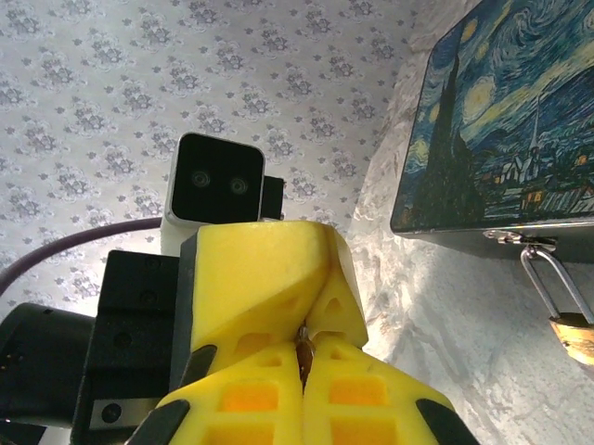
How much distance separates the camera from the surface at (x=448, y=270)?
approx. 0.35m
If you stretched a string from the surface at (x=513, y=100) straight to the surface at (x=529, y=96), how long would it be?
approx. 0.01m
Compute the depth of the surface at (x=316, y=153) in camera coordinates.
approx. 0.68m
I'm checking: the surface at (x=191, y=296) further than 0.2m from the camera?
no
Could you estimate how far the surface at (x=185, y=80) is from the camera?
approx. 0.63m
If I'm looking through this camera, how far away is the surface at (x=529, y=96)?
approx. 0.19m
What is the distance between the camera and the surface at (x=513, y=100)?
approx. 0.20m
Depth reading at the surface at (x=370, y=393)?
approx. 0.07m
